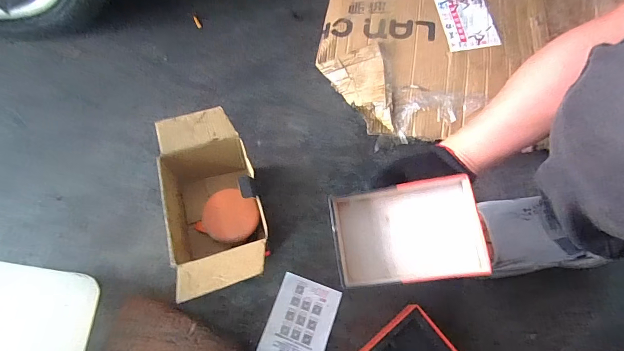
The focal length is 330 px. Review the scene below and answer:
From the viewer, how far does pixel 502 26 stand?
705 mm

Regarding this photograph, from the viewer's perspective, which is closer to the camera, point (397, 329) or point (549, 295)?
point (397, 329)

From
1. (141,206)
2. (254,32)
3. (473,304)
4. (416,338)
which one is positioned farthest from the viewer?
(254,32)

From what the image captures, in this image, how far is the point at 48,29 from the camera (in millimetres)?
817

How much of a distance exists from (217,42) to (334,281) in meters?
0.64

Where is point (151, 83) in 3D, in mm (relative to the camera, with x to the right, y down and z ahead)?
(-375, -215, 767)

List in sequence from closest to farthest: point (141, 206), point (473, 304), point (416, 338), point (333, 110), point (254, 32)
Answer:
point (416, 338) < point (473, 304) < point (141, 206) < point (333, 110) < point (254, 32)

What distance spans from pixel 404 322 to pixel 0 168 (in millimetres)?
865

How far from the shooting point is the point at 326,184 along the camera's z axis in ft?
2.13

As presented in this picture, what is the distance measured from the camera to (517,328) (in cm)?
54.7

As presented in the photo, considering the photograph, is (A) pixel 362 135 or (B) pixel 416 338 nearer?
(B) pixel 416 338

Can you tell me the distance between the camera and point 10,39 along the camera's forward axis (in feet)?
2.73

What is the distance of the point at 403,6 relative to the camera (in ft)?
2.41

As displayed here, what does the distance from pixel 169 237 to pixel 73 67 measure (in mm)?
588

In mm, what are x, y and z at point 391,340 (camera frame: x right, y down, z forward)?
(122, 253, 503)

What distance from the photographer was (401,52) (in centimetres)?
68.9

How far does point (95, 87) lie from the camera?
0.76 m

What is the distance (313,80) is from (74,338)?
0.66 meters

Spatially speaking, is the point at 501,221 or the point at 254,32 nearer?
the point at 501,221

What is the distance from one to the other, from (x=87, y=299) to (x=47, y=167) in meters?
0.32

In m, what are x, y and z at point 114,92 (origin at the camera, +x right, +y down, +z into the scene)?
(-0.454, -0.190, 0.754)

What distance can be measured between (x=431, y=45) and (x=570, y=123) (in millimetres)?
501

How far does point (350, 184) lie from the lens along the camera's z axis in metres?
0.64
